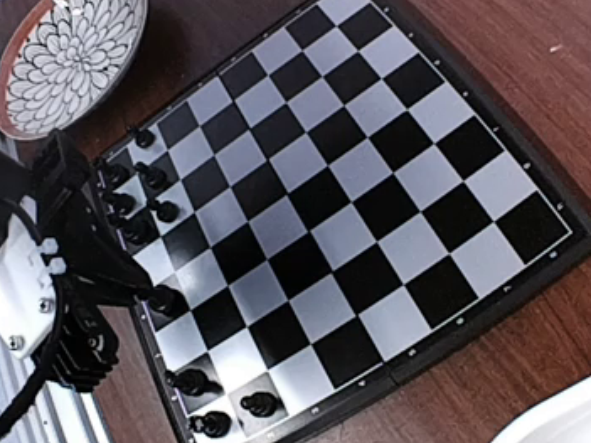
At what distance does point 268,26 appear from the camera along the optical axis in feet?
1.410

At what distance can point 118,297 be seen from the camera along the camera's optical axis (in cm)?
32.8

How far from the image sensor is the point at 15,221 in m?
0.249

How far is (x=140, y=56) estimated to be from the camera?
1.652ft

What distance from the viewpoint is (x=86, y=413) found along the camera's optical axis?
40.1cm

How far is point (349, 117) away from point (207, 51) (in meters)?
0.165

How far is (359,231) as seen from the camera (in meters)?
0.345

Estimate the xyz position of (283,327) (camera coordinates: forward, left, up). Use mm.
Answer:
(344, 7, -64)

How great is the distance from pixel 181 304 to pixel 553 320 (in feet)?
0.772

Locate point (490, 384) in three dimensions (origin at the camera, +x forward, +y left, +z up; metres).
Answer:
(0.300, -0.110, -0.092)

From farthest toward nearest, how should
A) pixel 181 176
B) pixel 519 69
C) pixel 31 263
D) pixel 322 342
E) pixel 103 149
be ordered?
1. pixel 103 149
2. pixel 181 176
3. pixel 519 69
4. pixel 322 342
5. pixel 31 263

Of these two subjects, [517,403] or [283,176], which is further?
[283,176]

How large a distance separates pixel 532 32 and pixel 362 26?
0.122 m

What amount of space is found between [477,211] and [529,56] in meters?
0.121

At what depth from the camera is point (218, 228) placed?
0.385m

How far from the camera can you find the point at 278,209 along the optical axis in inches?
14.61

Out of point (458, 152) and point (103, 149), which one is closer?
point (458, 152)

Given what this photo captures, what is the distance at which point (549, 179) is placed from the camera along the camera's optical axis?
0.308 meters

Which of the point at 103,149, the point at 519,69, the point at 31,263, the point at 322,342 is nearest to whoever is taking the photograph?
the point at 31,263

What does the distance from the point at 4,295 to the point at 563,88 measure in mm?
343

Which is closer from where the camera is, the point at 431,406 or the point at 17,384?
the point at 431,406

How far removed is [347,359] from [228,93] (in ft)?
0.715

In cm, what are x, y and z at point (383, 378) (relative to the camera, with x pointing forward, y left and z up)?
(31.1, -5.0, -8.8)
